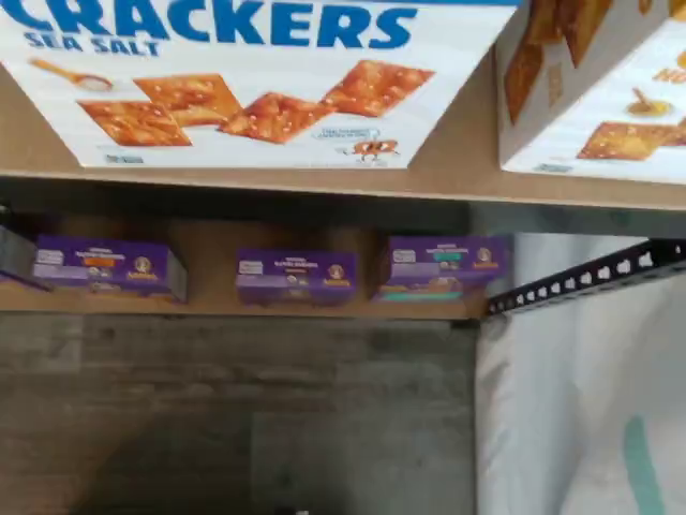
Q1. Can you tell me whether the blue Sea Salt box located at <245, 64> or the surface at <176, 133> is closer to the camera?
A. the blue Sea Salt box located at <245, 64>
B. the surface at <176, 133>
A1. A

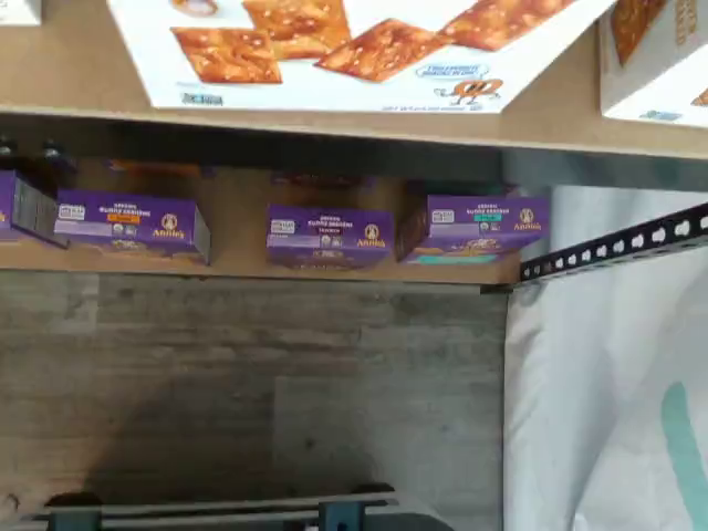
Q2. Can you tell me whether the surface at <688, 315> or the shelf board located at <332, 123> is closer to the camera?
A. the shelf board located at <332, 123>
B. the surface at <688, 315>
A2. A

